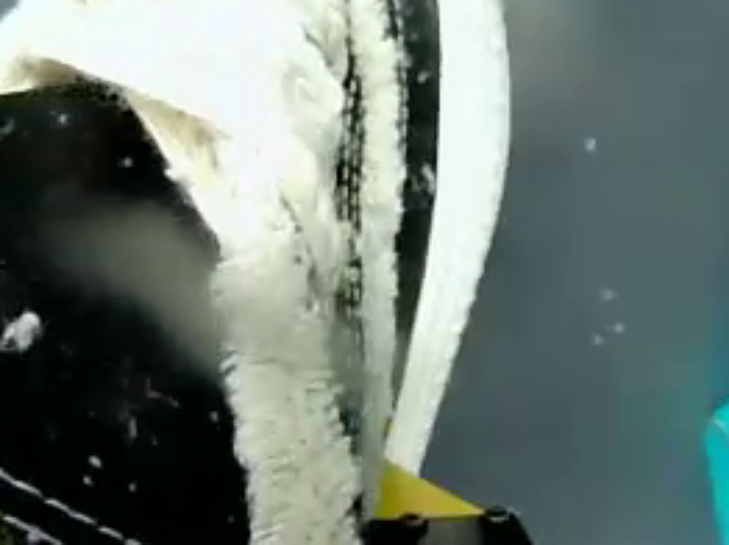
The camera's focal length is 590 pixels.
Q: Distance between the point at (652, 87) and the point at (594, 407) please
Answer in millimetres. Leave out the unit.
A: 135
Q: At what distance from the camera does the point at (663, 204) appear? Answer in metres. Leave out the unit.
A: 0.216
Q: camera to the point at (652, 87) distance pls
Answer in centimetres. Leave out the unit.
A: 20.3
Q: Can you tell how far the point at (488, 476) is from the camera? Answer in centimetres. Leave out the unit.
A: 24.1
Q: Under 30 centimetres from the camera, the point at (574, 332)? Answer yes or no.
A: Yes
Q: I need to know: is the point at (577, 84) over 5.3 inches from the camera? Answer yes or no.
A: Yes
